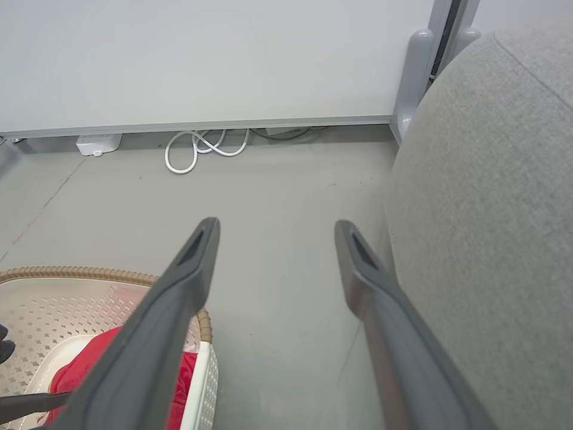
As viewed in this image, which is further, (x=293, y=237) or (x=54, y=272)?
(x=293, y=237)

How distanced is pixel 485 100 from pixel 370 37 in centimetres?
37.9

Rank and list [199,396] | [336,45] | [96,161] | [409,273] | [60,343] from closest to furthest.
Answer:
[199,396] < [409,273] < [60,343] < [336,45] < [96,161]

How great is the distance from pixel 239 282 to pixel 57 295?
9.41 inches

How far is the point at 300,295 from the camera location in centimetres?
45.3

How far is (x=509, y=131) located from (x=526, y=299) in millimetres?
100

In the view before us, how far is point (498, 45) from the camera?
8.83 inches

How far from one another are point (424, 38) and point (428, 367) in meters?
0.591

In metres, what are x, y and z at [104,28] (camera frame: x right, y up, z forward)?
(-0.323, 0.331, 0.495)

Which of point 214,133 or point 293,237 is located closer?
point 293,237

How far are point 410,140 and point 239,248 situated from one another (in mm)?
327

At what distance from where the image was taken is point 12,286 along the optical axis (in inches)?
12.29

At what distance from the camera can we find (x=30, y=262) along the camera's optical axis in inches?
20.02

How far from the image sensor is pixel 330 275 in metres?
0.474

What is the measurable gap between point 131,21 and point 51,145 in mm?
471

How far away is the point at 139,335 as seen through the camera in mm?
63

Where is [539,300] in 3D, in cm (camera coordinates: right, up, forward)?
(11.8, -4.0, 13.4)

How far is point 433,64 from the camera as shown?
1.779 feet

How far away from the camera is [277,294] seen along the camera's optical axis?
1.496 ft

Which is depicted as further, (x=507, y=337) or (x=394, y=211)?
(x=394, y=211)

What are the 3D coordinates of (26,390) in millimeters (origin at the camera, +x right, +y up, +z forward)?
(-334, -226, 351)

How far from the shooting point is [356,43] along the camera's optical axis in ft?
1.681

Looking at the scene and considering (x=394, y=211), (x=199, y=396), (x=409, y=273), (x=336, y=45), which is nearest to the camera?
(x=199, y=396)
